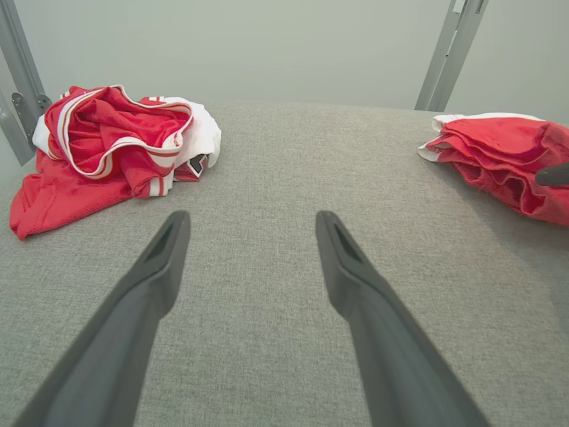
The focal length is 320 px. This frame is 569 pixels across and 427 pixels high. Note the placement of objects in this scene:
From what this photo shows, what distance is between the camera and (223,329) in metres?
0.195

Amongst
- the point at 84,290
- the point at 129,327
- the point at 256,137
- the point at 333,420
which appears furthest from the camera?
the point at 256,137

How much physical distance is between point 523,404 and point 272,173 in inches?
9.33

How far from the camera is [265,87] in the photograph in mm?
767

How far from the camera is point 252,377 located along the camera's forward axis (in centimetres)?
18.0

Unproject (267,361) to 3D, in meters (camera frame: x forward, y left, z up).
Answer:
(0.187, 0.010, -0.087)

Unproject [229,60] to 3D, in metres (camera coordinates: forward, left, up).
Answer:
(0.721, 0.128, 0.363)

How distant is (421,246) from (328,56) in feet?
2.005

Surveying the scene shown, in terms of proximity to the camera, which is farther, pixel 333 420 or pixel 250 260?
pixel 250 260

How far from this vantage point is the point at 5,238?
8.93 inches

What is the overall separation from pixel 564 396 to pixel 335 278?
199 millimetres

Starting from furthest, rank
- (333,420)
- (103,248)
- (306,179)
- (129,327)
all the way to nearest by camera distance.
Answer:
(306,179)
(103,248)
(333,420)
(129,327)

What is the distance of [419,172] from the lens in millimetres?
329

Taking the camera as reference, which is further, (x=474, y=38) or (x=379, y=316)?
(x=474, y=38)

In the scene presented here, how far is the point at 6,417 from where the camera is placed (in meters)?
0.149

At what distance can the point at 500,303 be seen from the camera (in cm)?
22.7

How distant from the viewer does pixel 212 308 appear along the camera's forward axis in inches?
8.00

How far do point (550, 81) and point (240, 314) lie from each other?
0.945 m

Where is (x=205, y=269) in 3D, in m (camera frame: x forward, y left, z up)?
(0.222, 0.057, -0.040)

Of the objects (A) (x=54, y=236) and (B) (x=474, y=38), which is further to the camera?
(B) (x=474, y=38)

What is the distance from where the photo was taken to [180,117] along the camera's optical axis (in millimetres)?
301

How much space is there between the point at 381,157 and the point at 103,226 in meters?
0.281

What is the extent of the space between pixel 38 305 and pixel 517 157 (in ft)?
1.251
